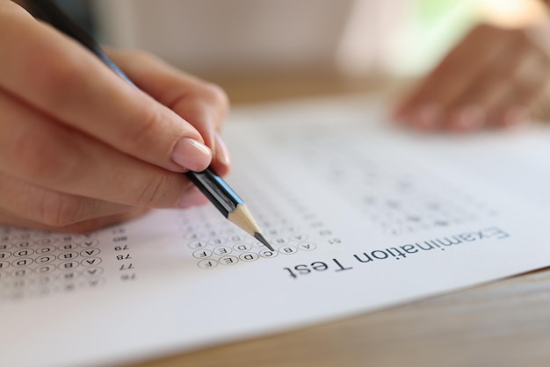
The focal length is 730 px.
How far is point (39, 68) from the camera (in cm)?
20.1
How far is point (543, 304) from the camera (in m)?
0.213
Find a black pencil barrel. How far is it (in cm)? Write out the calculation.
Location: (215, 190)
Endpoints: (189, 171), (235, 208)
Size in pixels = √((235 - 189)² + (208 - 171)²) = 59 px
Actual size ≈ 1.9 cm
Distance from the camera = focal length × actual size / size in pixels = 730 × 1.9 / 59 = 23.5 cm
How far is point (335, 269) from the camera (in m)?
0.224
